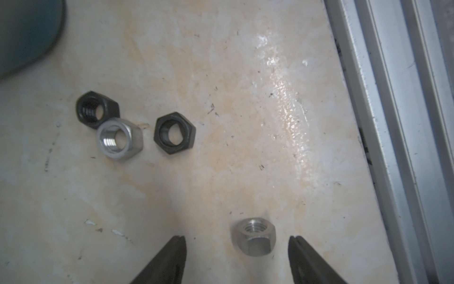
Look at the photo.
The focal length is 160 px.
### If you convert top-origin pixel y to y-up coordinates using y' = height - y, which has the larger y', the black nut near (174, 133) or the silver nut near (254, 237)?
the black nut

### Which piece, left or right, would the silver nut near (254, 237) land in if the picture were sliced top to bottom at a point between the black nut near (174, 133) and the silver nut near (254, 237)?
right

### If the silver nut near (254, 237) is towed to the left on screen, is it being pulled toward the black nut near (174, 133)?
yes

### Which of the silver nut near (254, 237) or the black nut near (174, 133) has the larger y coordinate if y increases upward in the image?
the black nut

